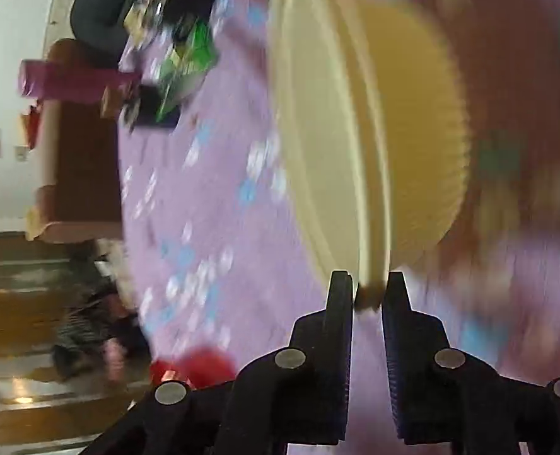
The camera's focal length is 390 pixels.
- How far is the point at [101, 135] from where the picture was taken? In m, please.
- The distance between the camera and the point at [101, 135] comes out to 1.54 meters.
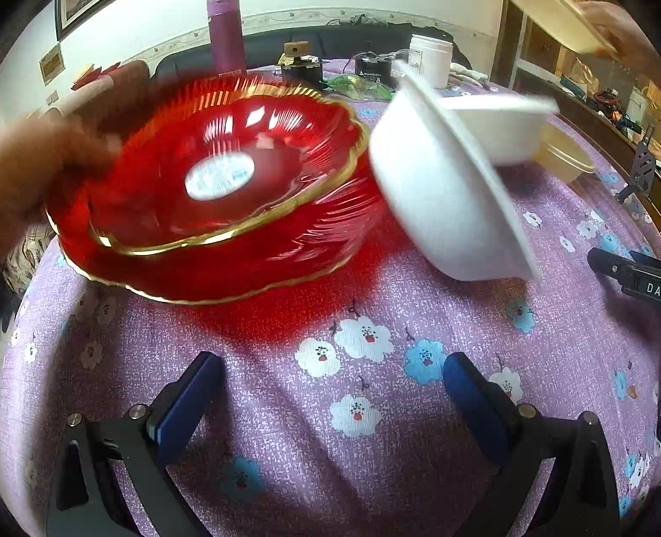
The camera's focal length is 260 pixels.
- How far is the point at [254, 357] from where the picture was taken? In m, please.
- The distance between the camera and the point at [254, 357] comes out to 0.11 meters.
